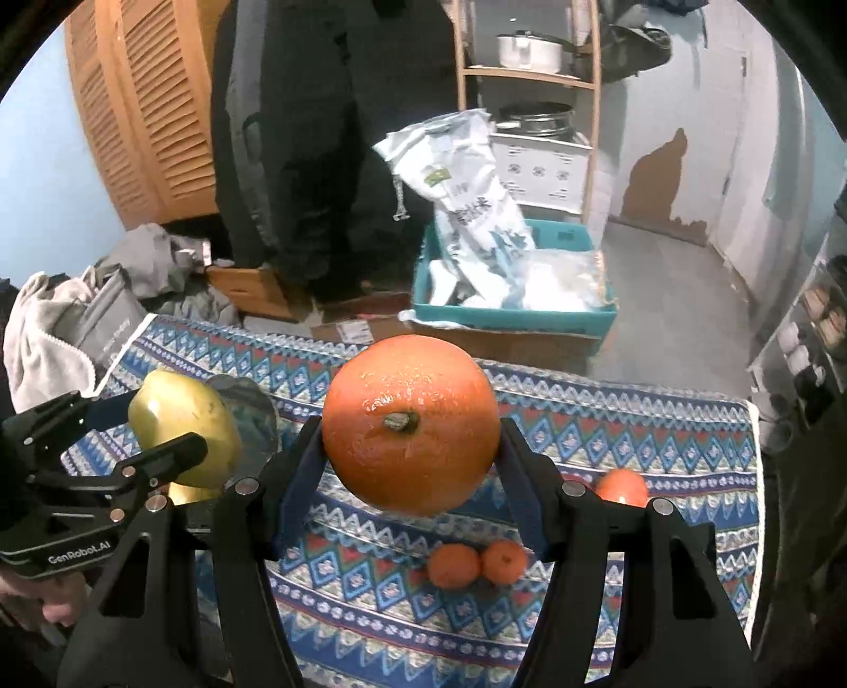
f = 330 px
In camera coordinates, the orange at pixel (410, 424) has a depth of 9.0 cm.
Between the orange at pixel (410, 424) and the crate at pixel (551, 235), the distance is 68.1 cm.
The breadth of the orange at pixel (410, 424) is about 5.8 cm.
